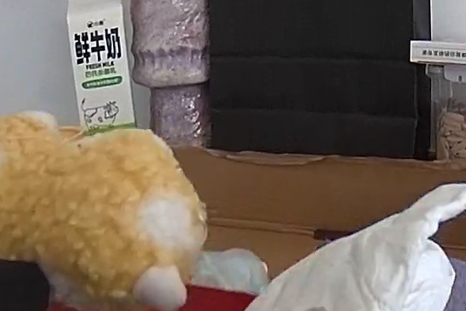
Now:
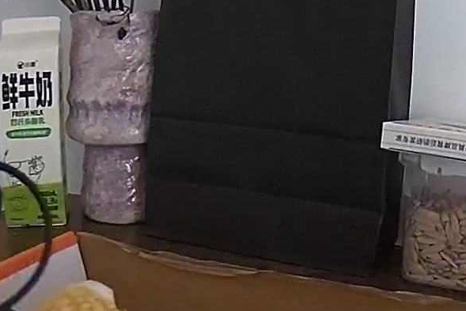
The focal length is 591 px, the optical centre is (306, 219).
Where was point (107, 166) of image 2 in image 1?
[173, 104]
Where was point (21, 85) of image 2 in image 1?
[92, 42]
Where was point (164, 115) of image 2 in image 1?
[221, 55]
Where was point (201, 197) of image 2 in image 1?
[260, 121]
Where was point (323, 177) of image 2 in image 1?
[364, 93]
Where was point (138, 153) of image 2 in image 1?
[199, 90]
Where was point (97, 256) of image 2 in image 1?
[190, 163]
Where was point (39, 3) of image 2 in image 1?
out of view
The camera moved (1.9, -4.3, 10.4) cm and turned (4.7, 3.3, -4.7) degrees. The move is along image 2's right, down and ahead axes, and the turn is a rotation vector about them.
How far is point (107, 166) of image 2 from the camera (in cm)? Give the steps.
In image 1: (173, 104)
Lens distortion: too large to triangulate
Depth by eye: about 63.7 cm
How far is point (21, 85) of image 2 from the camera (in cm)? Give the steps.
In image 1: (92, 42)
Lens distortion: too large to triangulate
Depth by eye: about 57.4 cm
